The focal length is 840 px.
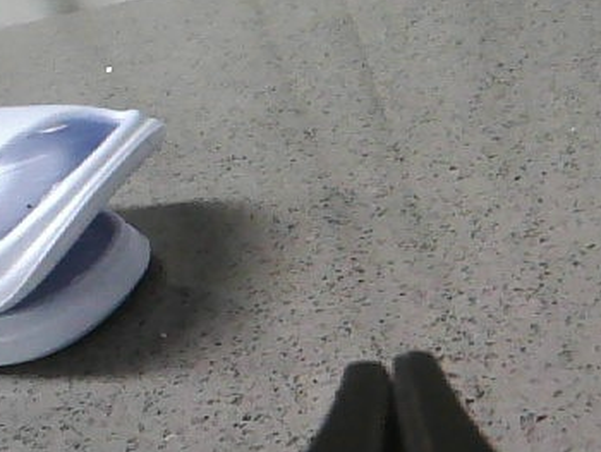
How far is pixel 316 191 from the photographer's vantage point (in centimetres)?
37.5

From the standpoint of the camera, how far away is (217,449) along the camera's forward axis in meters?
0.28

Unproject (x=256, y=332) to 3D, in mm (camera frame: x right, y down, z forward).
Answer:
(-16, 39, 315)

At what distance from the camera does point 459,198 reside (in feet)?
1.09

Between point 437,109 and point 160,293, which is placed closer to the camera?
point 160,293

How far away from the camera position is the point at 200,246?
0.38 meters

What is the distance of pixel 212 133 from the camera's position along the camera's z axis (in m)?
0.46

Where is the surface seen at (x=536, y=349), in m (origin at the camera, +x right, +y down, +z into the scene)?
(0.073, 0.038, 0.257)

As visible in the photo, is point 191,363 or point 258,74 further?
point 258,74

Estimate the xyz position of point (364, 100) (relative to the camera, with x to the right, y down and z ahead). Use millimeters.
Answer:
(33, -64, 425)

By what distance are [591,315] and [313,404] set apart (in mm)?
94

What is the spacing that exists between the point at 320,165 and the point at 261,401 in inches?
5.43

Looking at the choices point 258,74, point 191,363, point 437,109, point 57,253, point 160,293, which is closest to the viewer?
point 57,253

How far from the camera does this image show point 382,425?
0.09 metres

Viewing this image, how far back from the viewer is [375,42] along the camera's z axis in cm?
47.7

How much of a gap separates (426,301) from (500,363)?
0.139 feet

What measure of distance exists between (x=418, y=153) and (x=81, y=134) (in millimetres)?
140

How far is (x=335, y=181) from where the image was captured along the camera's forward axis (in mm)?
376

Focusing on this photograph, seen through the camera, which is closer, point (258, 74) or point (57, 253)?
point (57, 253)

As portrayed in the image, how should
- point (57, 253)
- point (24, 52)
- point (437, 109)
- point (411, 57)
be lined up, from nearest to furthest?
1. point (57, 253)
2. point (437, 109)
3. point (411, 57)
4. point (24, 52)

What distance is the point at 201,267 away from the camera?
0.36 meters

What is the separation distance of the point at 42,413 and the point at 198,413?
2.70 inches
